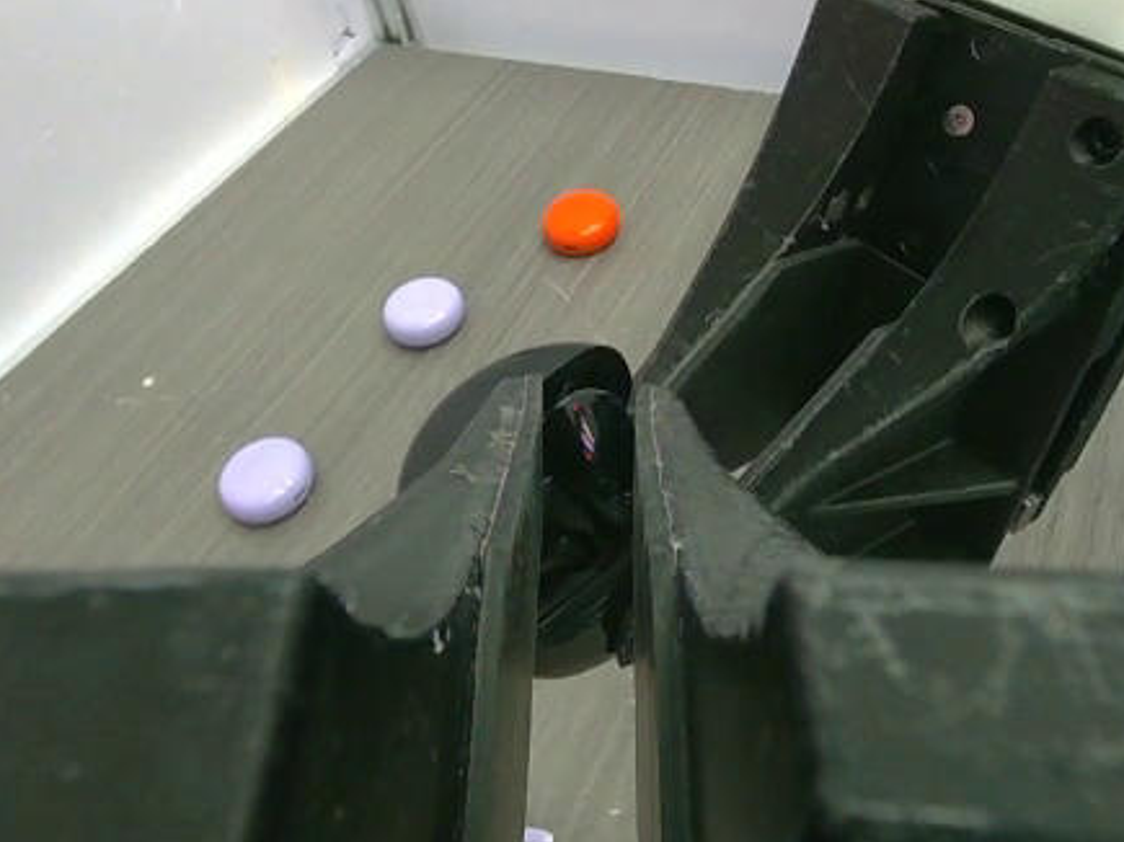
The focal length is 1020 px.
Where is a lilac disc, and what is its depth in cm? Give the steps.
Pixel: (270, 473)
Endpoints: (231, 515), (301, 446)
Apparent size = sqrt((301 - 231)**2 + (515 - 446)**2) = 98 px
Physical size ~ 4.8 cm
Depth = focal length * physical size / apparent size = 1020 * 4.8 / 98 = 50.0 cm
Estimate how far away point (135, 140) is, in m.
0.742
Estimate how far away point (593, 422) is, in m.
0.153
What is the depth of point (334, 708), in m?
0.042
